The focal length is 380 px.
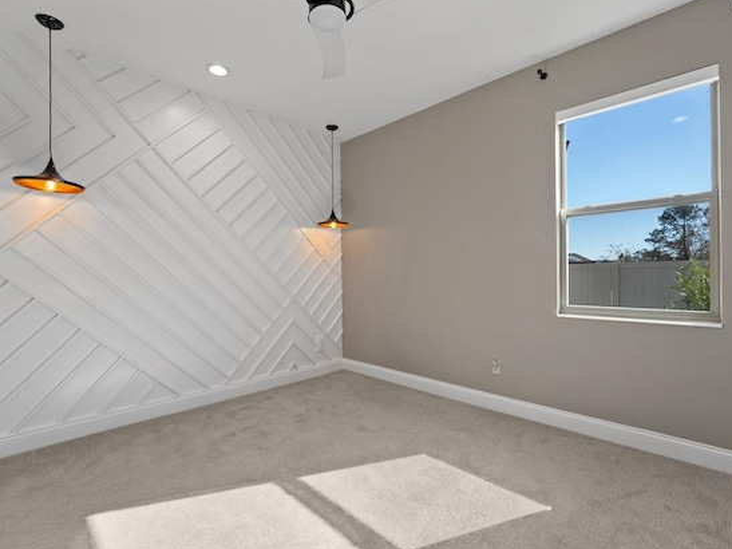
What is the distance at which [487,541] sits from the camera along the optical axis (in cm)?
168

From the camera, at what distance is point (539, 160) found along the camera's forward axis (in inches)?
116

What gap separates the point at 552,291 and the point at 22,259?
3.69 metres

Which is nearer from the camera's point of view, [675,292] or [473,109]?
[675,292]

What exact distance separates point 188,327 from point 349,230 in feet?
6.80

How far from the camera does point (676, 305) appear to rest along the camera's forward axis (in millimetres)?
2453

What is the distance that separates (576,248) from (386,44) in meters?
2.02

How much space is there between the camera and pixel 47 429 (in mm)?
2613

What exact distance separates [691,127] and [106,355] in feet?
14.0

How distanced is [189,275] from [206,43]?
178 cm

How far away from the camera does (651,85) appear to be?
2431 mm

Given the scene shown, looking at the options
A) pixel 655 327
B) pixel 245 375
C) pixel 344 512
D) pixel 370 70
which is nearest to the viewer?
pixel 344 512

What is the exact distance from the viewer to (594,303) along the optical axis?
279 centimetres

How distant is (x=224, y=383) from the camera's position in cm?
353

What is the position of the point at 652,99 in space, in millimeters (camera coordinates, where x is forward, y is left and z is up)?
(2498, -1872, 1142)

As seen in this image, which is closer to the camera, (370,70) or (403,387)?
(370,70)

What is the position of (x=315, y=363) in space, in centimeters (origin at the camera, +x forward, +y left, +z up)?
(430, 57, -100)

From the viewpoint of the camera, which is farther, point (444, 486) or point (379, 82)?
point (379, 82)

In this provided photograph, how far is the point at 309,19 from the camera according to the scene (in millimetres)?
1581

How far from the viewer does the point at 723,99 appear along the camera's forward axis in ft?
7.19

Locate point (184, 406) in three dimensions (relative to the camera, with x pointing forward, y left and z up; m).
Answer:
(3.28, 1.56, -1.13)

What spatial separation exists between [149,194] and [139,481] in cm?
206

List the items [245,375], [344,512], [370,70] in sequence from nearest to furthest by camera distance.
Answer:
[344,512], [370,70], [245,375]
